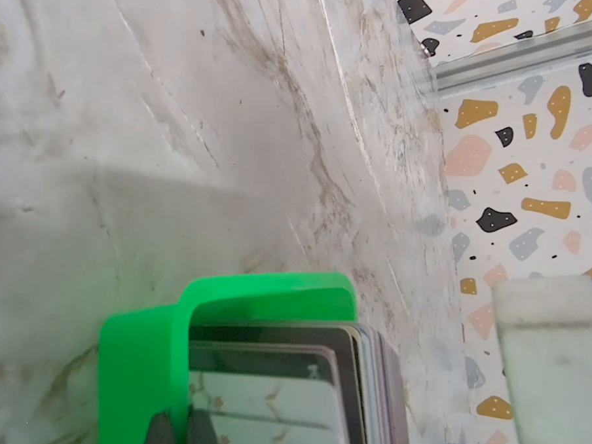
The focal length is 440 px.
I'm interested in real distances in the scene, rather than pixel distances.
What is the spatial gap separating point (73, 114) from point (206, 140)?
0.065m

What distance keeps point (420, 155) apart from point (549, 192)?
0.243 metres

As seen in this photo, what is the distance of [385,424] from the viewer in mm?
144

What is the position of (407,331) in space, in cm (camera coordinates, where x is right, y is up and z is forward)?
(8.4, -8.3, 40.6)

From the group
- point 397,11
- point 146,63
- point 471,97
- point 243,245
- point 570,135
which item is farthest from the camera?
point 471,97

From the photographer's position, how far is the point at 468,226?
0.712 metres

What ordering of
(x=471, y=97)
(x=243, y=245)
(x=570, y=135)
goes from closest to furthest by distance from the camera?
(x=243, y=245) → (x=570, y=135) → (x=471, y=97)

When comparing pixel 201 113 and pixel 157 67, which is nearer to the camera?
pixel 157 67

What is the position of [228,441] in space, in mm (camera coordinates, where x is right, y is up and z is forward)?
(-20, -58, 129)

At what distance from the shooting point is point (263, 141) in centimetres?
21.8

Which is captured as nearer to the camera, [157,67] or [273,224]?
[157,67]

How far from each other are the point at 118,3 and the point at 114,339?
0.335 ft

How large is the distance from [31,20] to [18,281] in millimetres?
67

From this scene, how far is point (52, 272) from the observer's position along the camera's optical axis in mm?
106

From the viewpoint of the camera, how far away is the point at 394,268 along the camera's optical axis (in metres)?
0.392

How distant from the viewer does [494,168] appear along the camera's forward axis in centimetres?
71.0

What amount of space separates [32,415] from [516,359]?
10.9cm

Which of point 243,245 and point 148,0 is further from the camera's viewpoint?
point 243,245

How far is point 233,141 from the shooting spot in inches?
7.58

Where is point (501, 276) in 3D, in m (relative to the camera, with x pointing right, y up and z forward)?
(0.260, -0.065, 0.692)

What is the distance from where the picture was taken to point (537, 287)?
11.2 cm

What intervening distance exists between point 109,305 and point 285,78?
165 millimetres

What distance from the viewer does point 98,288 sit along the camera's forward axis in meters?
0.120
